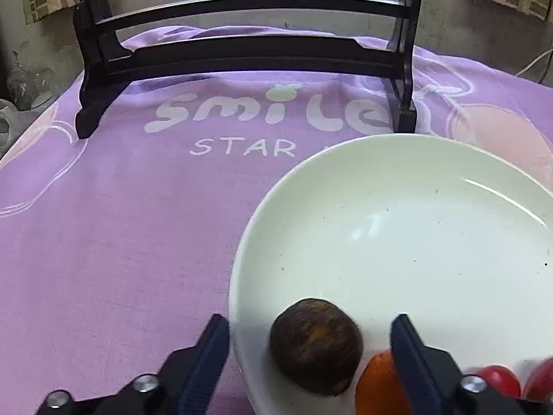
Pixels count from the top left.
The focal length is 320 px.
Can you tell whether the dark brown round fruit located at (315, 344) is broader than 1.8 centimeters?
yes
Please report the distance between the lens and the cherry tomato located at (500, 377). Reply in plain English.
The camera is 11.9 centimeters from the cherry tomato located at (500, 377).
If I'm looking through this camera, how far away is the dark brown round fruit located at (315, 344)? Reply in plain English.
Its depth is about 12.7 centimeters.
